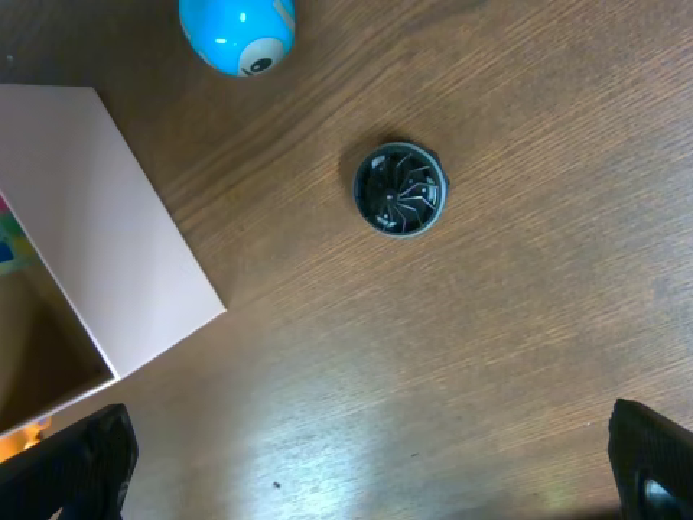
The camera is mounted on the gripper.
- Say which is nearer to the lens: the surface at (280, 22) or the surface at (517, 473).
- The surface at (280, 22)
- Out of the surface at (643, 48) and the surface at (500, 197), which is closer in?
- The surface at (643, 48)
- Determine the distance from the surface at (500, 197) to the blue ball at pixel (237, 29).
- About 16.3 cm
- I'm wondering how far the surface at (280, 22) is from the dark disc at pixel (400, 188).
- About 10.5 cm
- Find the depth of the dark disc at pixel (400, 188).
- About 25.4 cm
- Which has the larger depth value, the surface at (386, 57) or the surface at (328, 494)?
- The surface at (328, 494)
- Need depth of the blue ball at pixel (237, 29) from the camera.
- About 23.1 cm
